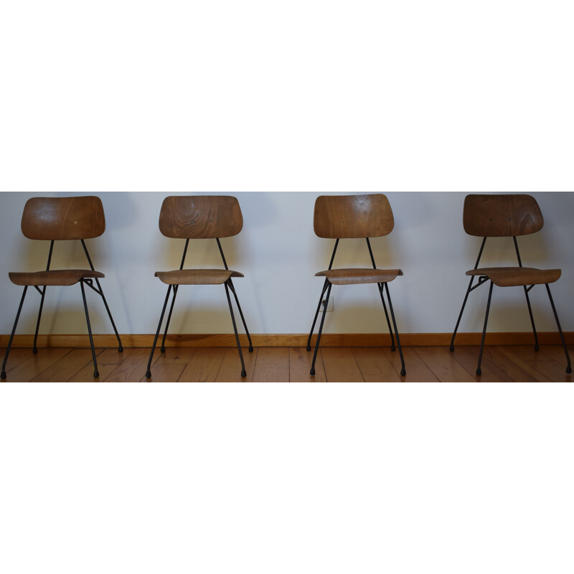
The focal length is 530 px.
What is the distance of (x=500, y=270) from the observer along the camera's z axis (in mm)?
2654

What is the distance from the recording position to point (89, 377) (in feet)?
8.24

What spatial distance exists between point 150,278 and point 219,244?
0.50m

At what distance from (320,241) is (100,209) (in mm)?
1237

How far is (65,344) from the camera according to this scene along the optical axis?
312 cm

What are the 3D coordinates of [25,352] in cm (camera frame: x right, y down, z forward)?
(-150, 38, 301)

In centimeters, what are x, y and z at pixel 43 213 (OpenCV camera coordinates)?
(-133, -40, 288)

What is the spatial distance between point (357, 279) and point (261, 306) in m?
0.78

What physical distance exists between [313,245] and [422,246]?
25.1 inches

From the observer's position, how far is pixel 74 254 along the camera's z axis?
10.2 ft

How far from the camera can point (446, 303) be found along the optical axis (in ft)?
10.1

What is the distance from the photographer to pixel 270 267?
10.1ft

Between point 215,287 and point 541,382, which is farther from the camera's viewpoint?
point 215,287

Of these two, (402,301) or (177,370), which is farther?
(402,301)

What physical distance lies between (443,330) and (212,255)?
4.67ft

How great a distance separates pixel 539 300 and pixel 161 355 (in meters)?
2.21

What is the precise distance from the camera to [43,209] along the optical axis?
9.44 feet

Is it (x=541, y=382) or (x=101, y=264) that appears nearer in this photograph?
(x=541, y=382)

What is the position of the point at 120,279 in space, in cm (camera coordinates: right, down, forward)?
(-98, -4, 309)

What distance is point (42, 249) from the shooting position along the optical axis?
3.12 meters

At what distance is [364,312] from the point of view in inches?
122
